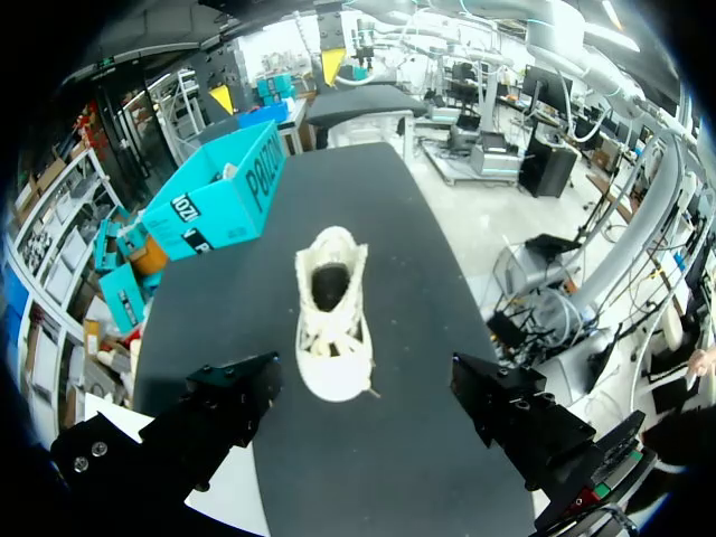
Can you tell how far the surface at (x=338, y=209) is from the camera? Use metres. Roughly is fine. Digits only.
0.50
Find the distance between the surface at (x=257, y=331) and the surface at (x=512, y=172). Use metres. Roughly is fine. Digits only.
2.32
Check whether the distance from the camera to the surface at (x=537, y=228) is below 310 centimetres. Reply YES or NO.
YES
